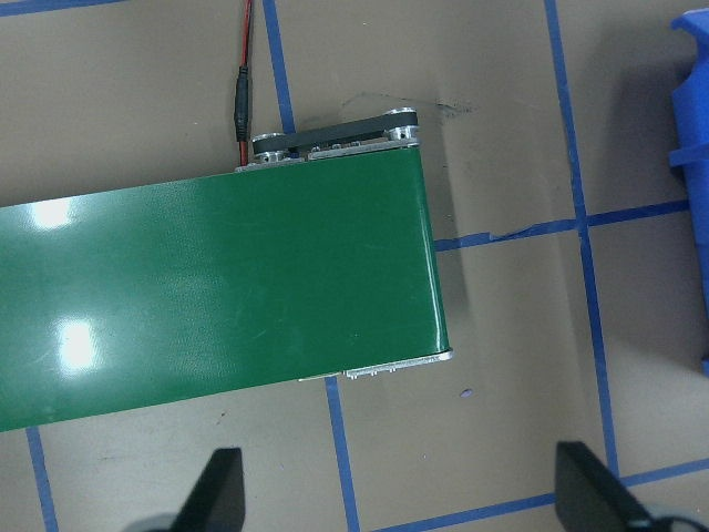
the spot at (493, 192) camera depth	44.0 cm
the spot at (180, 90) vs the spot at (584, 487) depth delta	28.6 cm
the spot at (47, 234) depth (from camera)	34.7 cm
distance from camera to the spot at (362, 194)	36.4 cm
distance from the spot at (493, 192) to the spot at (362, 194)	13.7 cm
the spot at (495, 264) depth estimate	44.3 cm
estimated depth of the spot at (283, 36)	41.8 cm
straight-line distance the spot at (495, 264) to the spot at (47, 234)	34.4 cm
